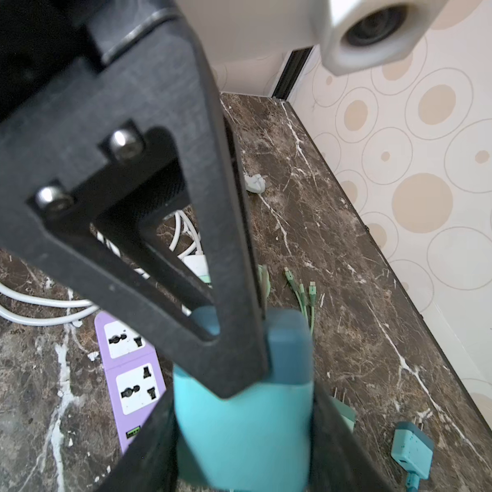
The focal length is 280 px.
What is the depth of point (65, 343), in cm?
28.9
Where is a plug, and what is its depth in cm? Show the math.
Location: (411, 448)
Opposite edges: (391, 453), (431, 460)
Apparent span = sqrt((431 - 391)^2 + (460 - 453)^2) = 41 px
Actual span: about 4.9 cm
Depth = focal length * actual span / apparent span = 280 * 4.9 / 41 = 33.5 cm
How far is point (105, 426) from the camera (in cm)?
26.8
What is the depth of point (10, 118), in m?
0.060
